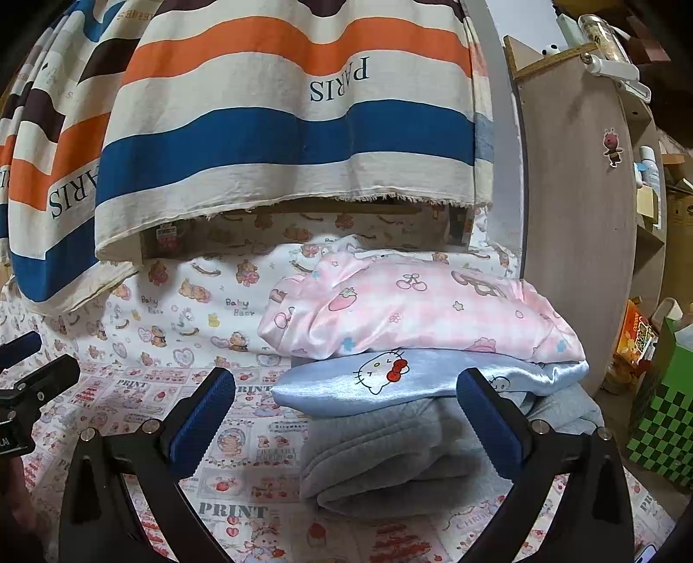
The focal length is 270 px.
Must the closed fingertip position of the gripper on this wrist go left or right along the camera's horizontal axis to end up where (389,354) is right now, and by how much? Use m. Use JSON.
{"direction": "right", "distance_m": 0.025}

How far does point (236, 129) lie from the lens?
0.695 feet

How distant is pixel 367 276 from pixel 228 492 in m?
0.200

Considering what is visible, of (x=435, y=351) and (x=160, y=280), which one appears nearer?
(x=435, y=351)

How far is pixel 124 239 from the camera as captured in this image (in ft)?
0.738

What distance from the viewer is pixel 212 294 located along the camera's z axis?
310 millimetres

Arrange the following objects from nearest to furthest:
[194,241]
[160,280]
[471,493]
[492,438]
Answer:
[492,438]
[471,493]
[160,280]
[194,241]

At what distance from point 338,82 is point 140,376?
48.5 cm

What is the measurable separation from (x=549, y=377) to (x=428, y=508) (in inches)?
5.41

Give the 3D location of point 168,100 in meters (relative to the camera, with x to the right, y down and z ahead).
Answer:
(-0.199, -0.213, 0.187)

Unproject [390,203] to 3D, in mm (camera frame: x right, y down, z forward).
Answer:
(75, -153, 440)

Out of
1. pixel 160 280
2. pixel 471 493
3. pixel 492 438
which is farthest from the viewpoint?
pixel 160 280

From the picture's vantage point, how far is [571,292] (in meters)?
0.271

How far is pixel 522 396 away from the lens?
0.515 ft

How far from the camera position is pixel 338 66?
0.877 feet

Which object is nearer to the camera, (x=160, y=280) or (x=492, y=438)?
(x=492, y=438)

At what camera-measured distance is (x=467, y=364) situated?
5.90 inches

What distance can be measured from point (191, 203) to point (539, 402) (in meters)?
0.383

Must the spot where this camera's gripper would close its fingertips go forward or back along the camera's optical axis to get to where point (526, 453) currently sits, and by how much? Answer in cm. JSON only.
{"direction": "back", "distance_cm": 7.7}

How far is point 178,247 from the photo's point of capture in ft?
1.073

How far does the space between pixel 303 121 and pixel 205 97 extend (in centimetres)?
13.7

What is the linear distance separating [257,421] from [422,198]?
29.0 centimetres

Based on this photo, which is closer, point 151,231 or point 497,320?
point 497,320

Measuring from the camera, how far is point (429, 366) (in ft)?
0.493

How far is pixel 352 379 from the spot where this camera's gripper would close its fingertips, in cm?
2.8

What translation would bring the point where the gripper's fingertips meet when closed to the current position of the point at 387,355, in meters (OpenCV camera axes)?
(0.024, 0.003, 0.031)

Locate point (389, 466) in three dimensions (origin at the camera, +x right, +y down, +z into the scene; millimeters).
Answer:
(25, 101, 130)
